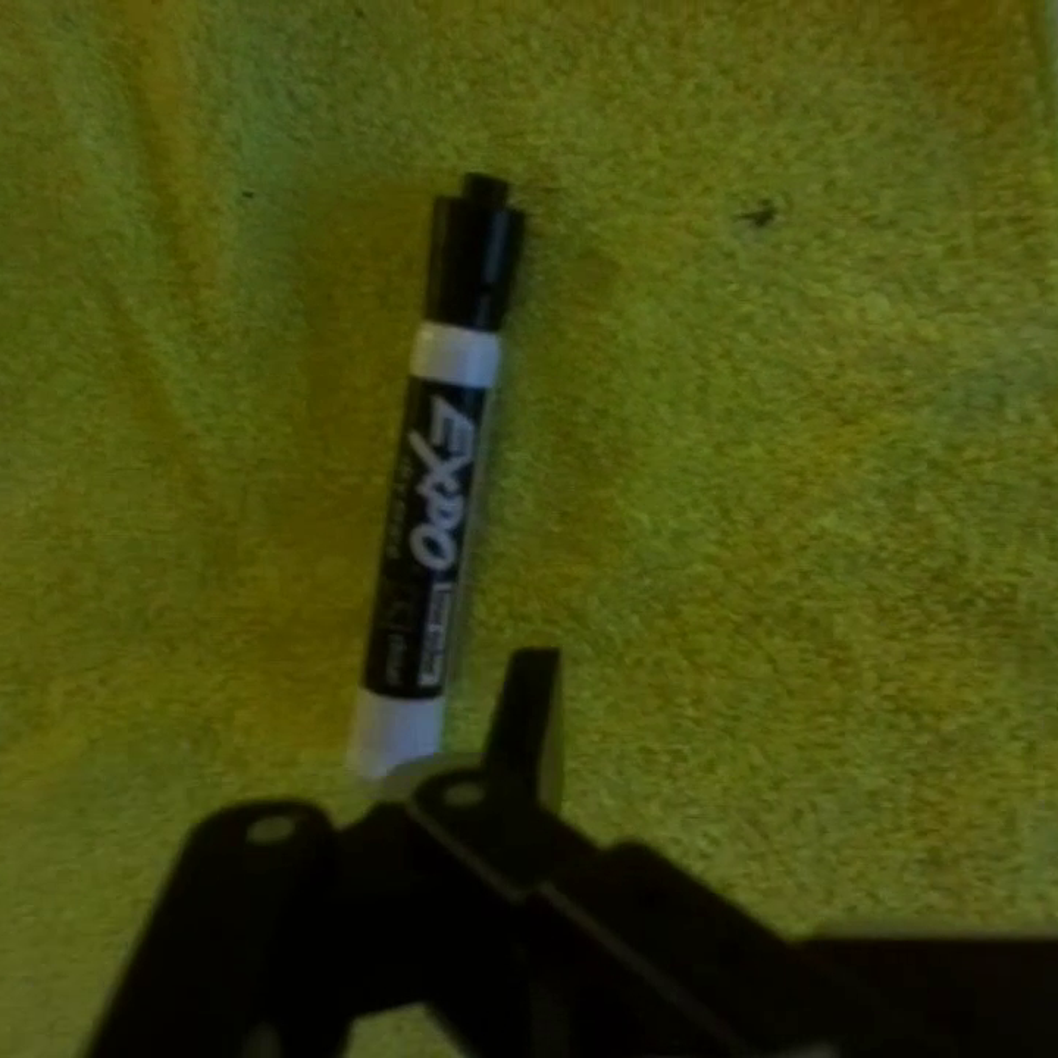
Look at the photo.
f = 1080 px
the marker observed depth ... 203 millimeters
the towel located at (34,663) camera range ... 253 millimeters
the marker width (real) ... 17 millimeters
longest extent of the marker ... 121 millimeters
